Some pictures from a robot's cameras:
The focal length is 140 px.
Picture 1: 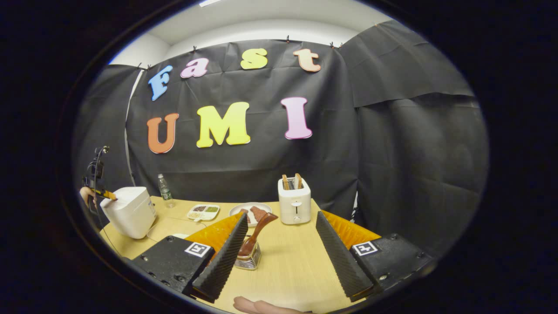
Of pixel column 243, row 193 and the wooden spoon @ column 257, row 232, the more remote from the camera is pixel column 243, row 193.
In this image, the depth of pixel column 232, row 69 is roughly 78.1 centimeters.
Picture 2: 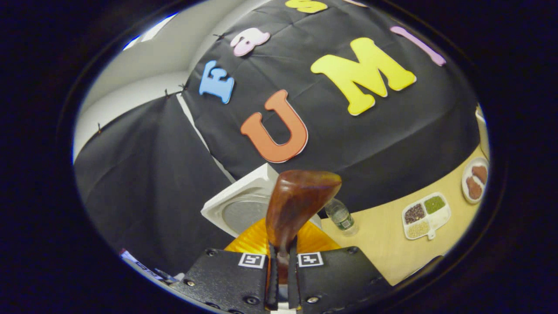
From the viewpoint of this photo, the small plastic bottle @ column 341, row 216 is 34.5 centimeters away.
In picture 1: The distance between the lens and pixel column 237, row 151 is 82.8 centimeters.
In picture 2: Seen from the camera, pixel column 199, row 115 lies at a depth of 72.0 centimeters.
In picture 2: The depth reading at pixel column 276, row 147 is 58.4 centimeters.
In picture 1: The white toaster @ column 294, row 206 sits 49.6 centimeters from the camera.
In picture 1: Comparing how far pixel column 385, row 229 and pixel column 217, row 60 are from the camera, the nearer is pixel column 385, row 229.
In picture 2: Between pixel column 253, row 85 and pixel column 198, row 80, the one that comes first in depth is pixel column 253, row 85.
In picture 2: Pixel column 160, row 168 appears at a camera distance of 66.8 centimeters.
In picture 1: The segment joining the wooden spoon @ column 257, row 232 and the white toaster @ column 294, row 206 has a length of 20.7 centimeters.
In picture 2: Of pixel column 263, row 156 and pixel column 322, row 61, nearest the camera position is pixel column 322, row 61.
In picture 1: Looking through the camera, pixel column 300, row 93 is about 83.8 centimeters away.
